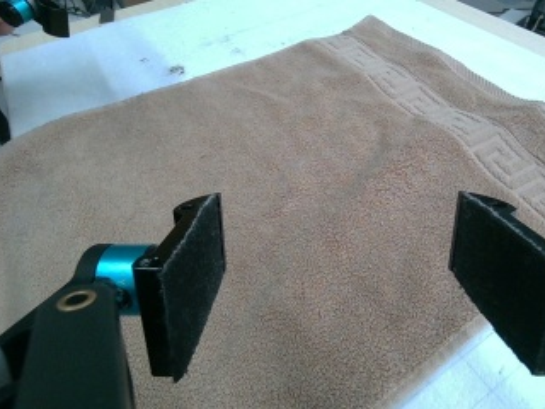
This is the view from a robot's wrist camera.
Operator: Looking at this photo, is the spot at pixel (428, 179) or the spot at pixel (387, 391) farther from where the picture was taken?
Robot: the spot at pixel (428, 179)
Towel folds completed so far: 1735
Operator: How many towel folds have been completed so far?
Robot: So far, 1735 towel folds have been completed.
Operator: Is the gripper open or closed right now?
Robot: The gripper is open.
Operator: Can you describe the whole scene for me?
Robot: A tan-brown towel with a woven geometric border lies mostly flat on a white work surface. Two black gripper fingers stand apart in the foreground, and the left one is joined to a black arm with a shiny blue metallic part. Part of another black and blue mechanism shows in the top left corner.
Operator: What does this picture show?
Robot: A robot gripper's two black fingers are held over a brown towel spread on a white tabletop.
